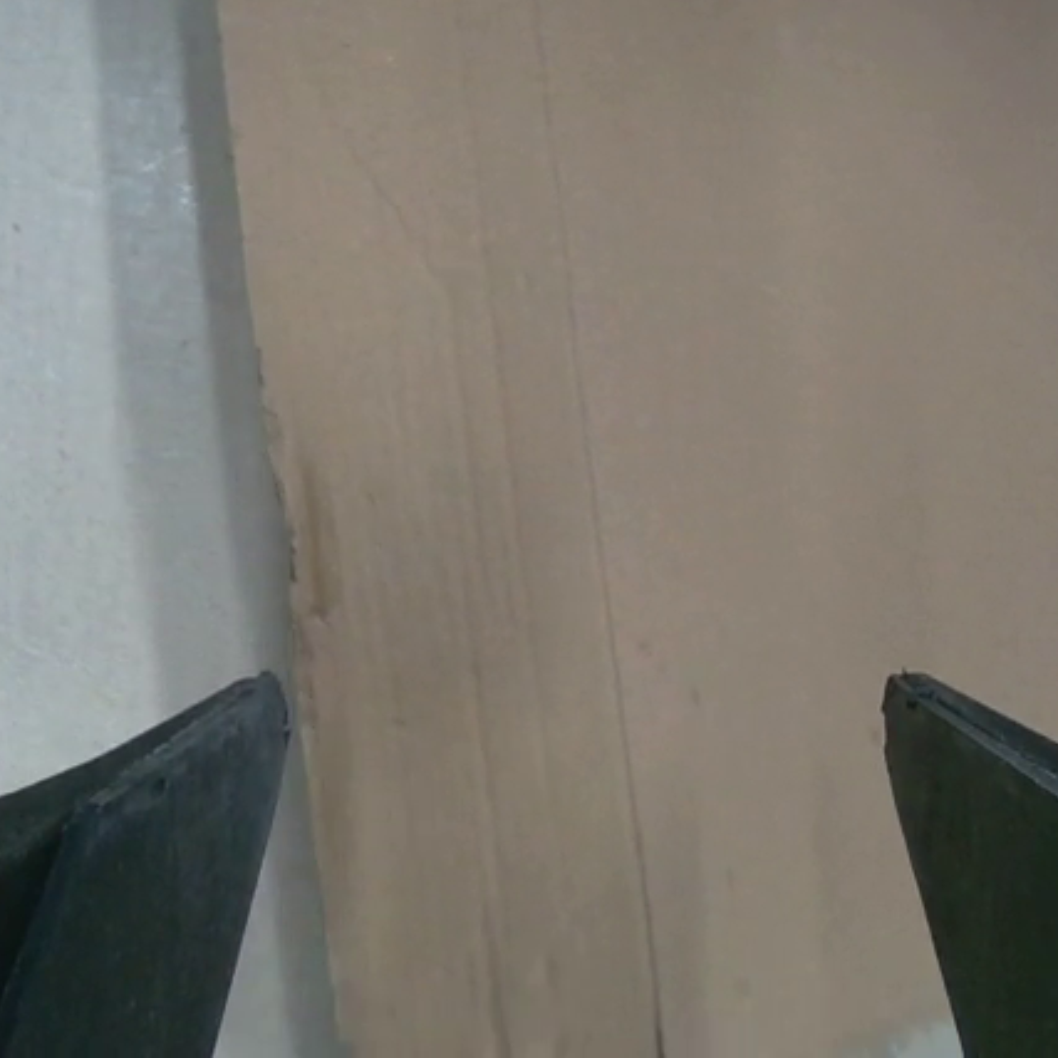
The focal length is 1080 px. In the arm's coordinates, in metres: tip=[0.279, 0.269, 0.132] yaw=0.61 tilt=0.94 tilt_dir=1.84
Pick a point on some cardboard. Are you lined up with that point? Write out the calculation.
Cardboard: at (714, 189)
Going straight down, the gripper lands at: (460, 633)
Offset right in the image: about 0.053 m
Offset up in the image: about 0.090 m
Image right, in the arm's axes = (cos(yaw), sin(yaw)) = (cos(0.61), sin(0.61)) = (0.820, 0.573)
Image up, in the arm's axes = (-sin(yaw), cos(yaw)) = (-0.573, 0.820)
Move = offset right * image right + offset up * image up = 0.053 * (0.820, 0.573) + 0.090 * (-0.573, 0.820) = (-0.008, 0.104) m
Goal = tip + move = (0.279, 0.269) + (-0.008, 0.104) = (0.271, 0.373) m
Length of the move = sqrt((-0.008)^2 + 0.104^2) = 0.104 m
Lined up (within 0.02 m)? 0.104 >= 0.02, so no
